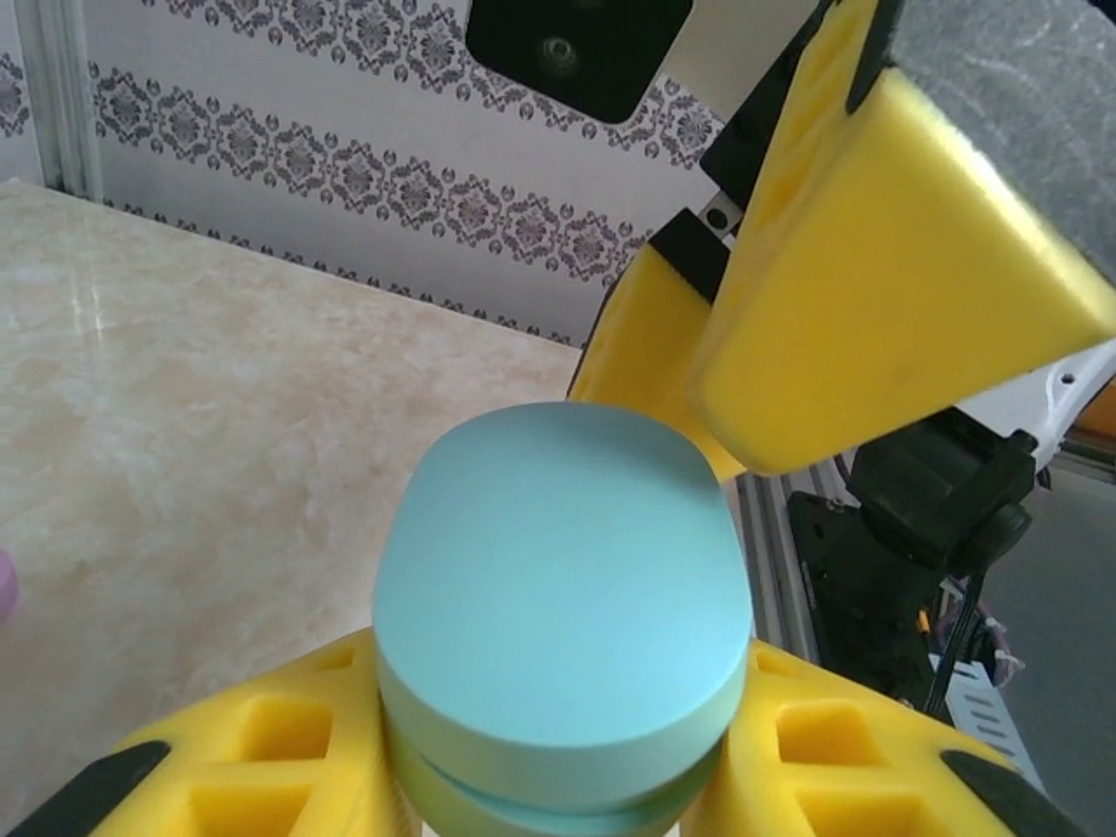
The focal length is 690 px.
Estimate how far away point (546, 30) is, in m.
0.15
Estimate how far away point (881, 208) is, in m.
0.07
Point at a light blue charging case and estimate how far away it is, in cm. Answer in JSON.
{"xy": [564, 600], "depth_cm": 6.6}
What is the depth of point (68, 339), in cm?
47.5
